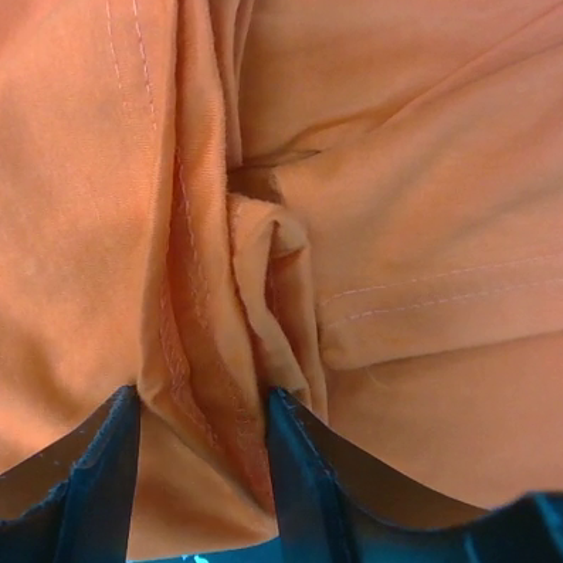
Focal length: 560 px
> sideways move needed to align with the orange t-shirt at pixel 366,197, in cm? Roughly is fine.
Right by 4cm
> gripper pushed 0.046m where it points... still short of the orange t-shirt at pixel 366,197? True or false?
False
